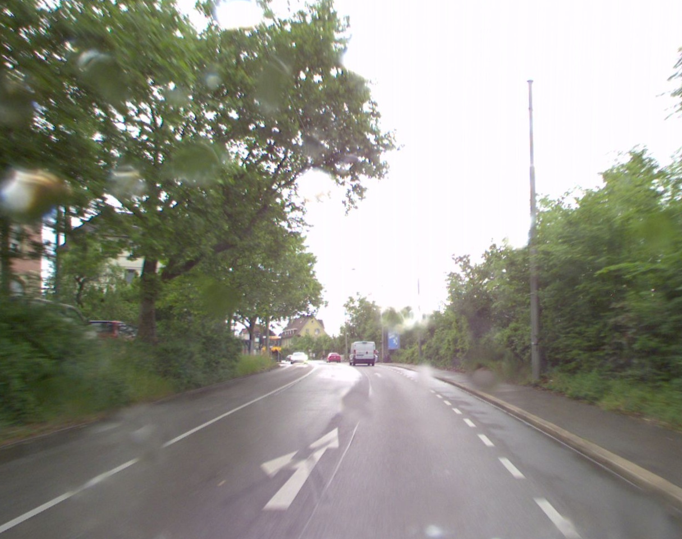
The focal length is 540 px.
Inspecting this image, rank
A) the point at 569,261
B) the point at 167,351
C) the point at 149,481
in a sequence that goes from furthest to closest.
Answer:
the point at 167,351
the point at 569,261
the point at 149,481

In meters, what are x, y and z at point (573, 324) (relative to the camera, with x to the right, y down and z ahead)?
(6.70, 1.58, 14.99)

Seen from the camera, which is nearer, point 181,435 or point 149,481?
point 149,481

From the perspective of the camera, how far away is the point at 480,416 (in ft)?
36.2

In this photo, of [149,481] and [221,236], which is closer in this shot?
[149,481]

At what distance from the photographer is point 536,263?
15644 millimetres

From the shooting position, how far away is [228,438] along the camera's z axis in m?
8.94

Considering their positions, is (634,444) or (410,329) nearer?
(634,444)

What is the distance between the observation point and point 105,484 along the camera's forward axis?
20.2 ft

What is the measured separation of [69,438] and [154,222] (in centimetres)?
705

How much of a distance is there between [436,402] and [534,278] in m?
5.80

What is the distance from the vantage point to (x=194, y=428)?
10.3 meters

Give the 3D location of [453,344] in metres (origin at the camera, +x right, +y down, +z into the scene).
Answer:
(7.06, 4.64, 32.92)

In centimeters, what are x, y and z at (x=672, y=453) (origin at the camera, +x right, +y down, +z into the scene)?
(410, 224, 617)

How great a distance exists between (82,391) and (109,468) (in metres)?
6.58

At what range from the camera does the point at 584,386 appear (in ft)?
40.6

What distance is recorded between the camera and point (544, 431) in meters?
8.98

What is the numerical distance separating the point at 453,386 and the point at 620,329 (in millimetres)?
8374

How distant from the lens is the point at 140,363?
18695mm

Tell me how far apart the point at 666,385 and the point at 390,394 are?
8200 mm

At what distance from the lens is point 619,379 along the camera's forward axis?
1157 centimetres

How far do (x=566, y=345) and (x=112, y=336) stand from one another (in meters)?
14.7

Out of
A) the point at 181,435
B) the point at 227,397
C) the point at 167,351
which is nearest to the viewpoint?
the point at 181,435
